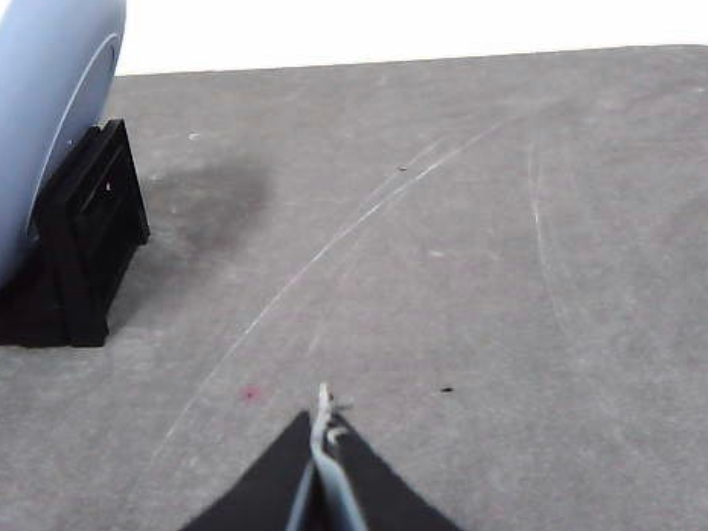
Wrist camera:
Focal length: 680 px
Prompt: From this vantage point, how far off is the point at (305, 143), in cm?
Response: ~56 cm

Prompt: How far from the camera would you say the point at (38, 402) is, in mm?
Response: ~306 mm

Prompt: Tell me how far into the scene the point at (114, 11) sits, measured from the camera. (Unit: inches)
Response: ~14 in

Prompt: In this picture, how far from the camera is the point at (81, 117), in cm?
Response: ~34 cm

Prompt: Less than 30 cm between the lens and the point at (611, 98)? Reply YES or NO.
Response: NO

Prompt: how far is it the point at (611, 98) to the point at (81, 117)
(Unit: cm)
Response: ~47 cm

